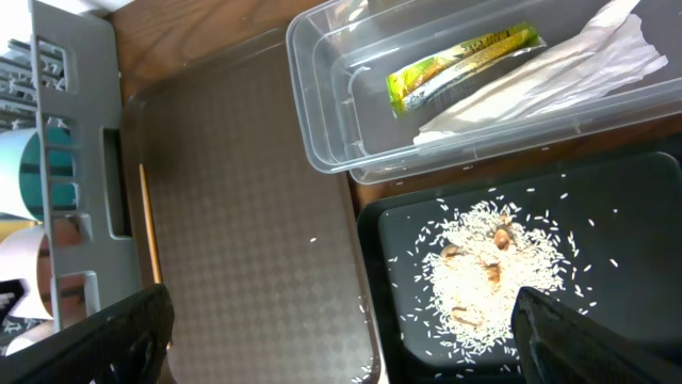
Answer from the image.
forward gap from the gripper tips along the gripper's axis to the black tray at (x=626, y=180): 18.6 centimetres
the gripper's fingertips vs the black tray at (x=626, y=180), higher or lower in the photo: Lower
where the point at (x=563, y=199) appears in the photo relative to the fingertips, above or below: Above
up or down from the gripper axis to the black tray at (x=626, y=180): Down
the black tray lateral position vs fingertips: Right 23.2 centimetres
